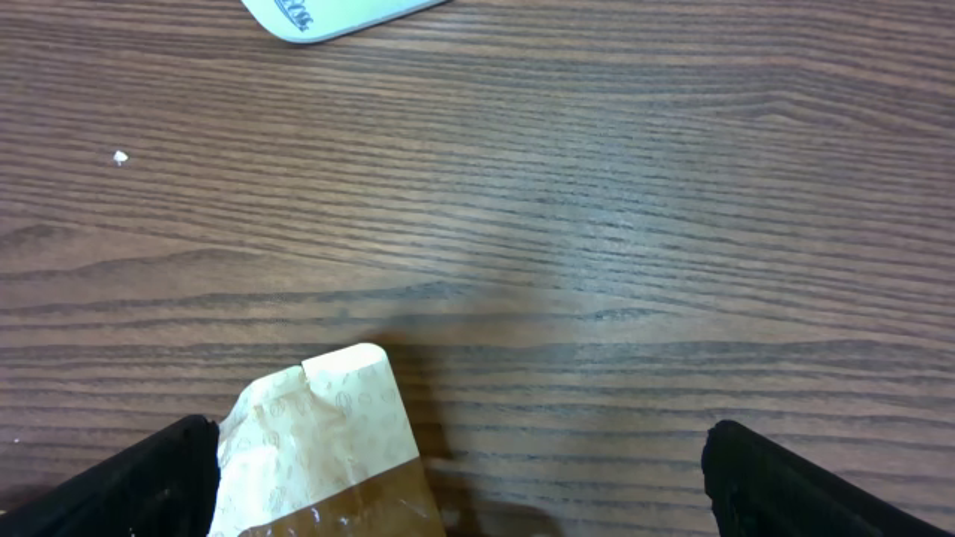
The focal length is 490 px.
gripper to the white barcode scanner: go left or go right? Left.
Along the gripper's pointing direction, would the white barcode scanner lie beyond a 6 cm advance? Yes.
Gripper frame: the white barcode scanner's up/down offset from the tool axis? Up by 8.0 cm.
